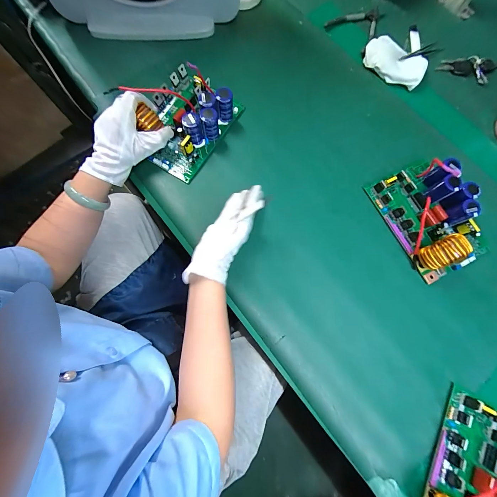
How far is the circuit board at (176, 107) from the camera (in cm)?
43.0
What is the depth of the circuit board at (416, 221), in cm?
41.8
